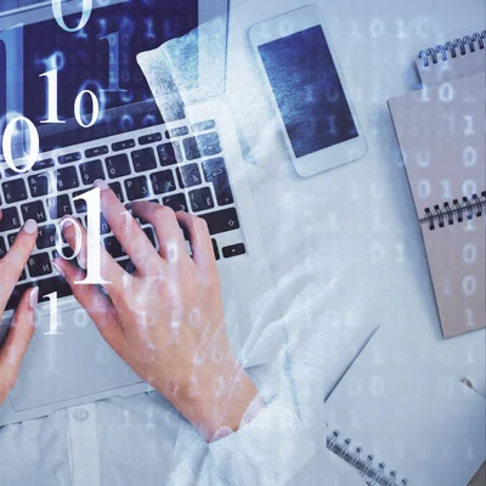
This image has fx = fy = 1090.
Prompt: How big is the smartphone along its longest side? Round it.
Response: About 12 cm, I think.

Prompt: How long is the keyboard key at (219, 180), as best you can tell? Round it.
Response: close to 3 cm

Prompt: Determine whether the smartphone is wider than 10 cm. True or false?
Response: false

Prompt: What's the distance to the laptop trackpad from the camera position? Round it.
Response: I'd estimate 81 cm.

